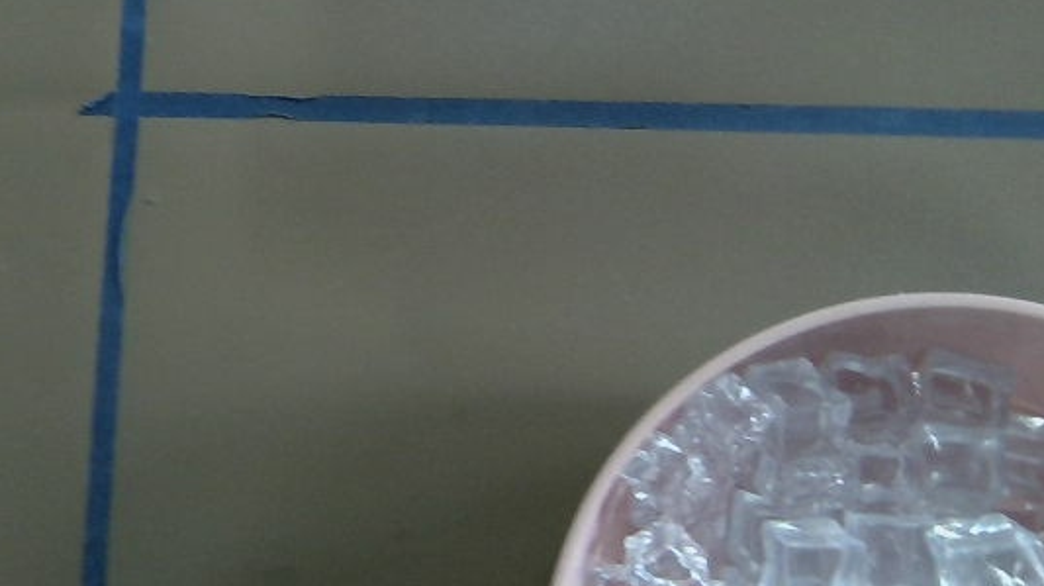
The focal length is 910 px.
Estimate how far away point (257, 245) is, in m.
0.343
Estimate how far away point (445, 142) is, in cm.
33.9
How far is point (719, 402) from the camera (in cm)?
27.0
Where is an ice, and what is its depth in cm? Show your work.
Location: (815, 563)
Endpoints: (764, 563), (862, 563)
Size in the image = 862 − 764 = 98 px
Real size ≈ 2.7 cm
Depth = focal length × real size ÷ size in the image = 910 × 2.7 ÷ 98 = 25.1 cm
